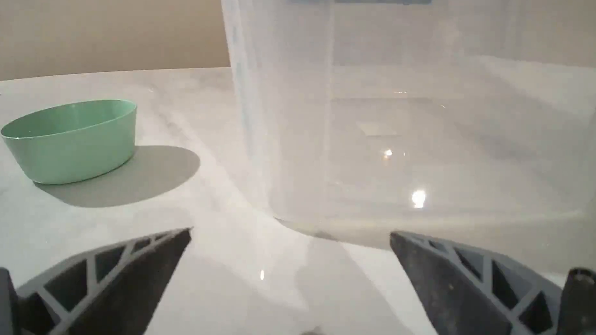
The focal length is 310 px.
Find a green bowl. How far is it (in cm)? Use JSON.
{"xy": [71, 141], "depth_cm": 21.8}
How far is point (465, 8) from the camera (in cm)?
13.4
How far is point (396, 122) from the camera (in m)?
0.159
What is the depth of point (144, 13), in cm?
110.5
